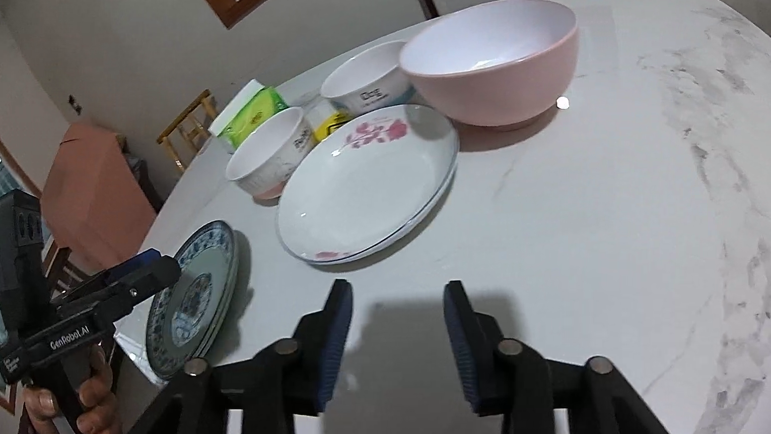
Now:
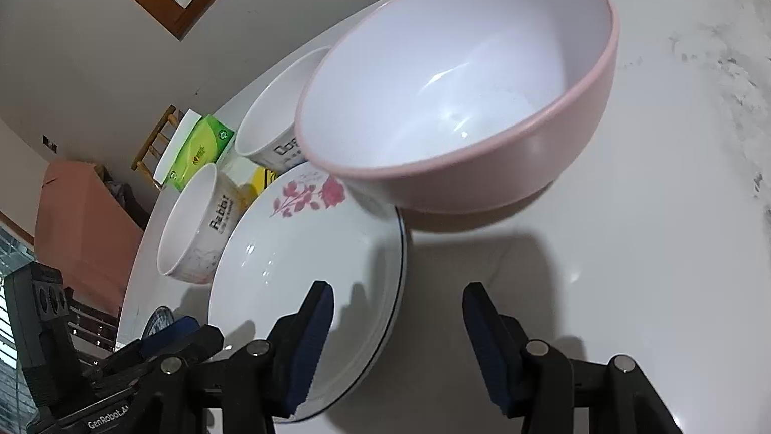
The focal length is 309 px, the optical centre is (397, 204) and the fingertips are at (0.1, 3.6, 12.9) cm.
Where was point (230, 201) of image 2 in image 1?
[310, 132]
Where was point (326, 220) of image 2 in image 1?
[388, 150]
